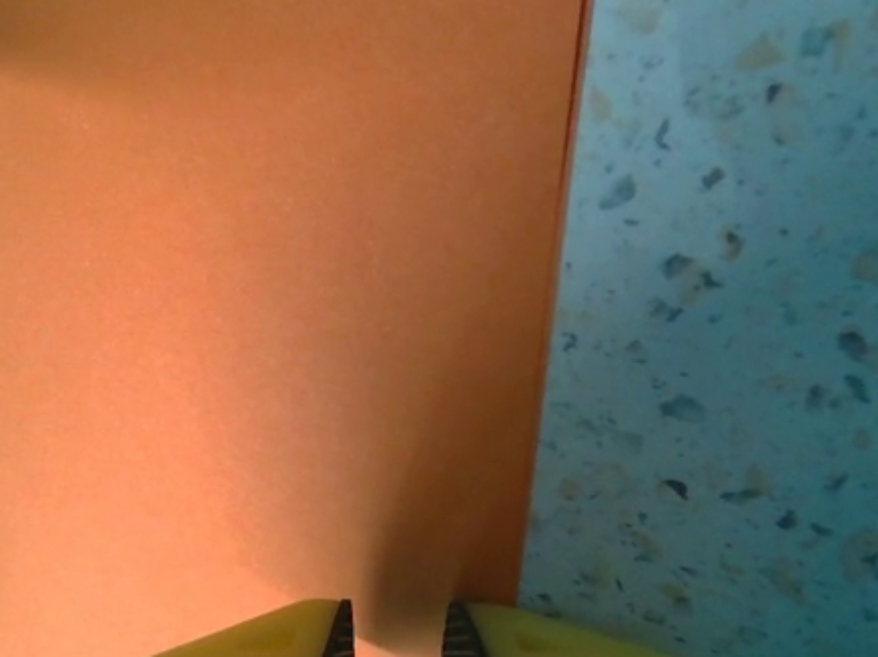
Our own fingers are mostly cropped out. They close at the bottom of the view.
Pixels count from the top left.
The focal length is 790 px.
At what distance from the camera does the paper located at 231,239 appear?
0.088 meters.
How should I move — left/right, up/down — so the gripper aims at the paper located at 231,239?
Left by 0.020 meters and up by 0.044 meters.
